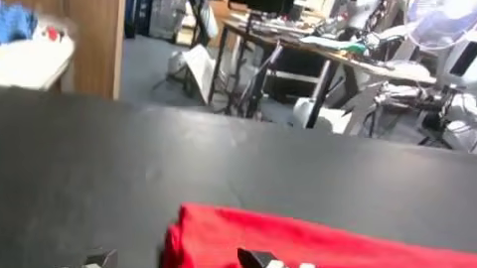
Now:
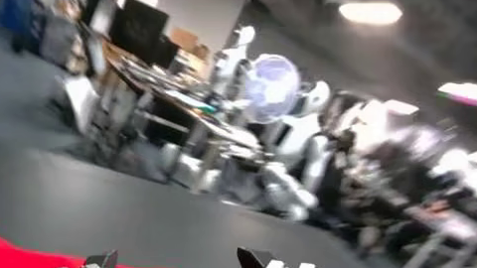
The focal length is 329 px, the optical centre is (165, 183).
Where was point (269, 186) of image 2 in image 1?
[451, 126]
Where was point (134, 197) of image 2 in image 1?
[346, 153]
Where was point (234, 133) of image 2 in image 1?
[396, 69]
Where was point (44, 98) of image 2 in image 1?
[164, 75]
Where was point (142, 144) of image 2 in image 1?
[269, 104]
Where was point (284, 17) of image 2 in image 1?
out of view
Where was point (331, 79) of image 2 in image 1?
out of view
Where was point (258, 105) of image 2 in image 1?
[431, 26]
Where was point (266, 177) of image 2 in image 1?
[448, 115]
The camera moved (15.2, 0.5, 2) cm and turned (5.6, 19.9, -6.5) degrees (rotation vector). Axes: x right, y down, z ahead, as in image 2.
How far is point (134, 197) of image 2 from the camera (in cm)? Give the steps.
Same point in image 1: (346, 153)
Lens distortion: small
Corrected for the turn = (346, 153) rotated by (-5.6, -19.9, 6.5) degrees = (217, 199)
Parallax in x = 217 - 134 = 83 px
Pixels from centre = 217 - 165 = 52 px
Depth = (focal length · move right - pixels from centre · move ahead) / parallax = (329 · 15.2 - 52 · 2) / 83 = (5000.8 - 104) / 83 = 4896.8 / 83 = 59.0 cm
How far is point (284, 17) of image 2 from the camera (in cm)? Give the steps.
Same point in image 1: out of view, so can't triangulate
Depth ≈ 586.2 cm
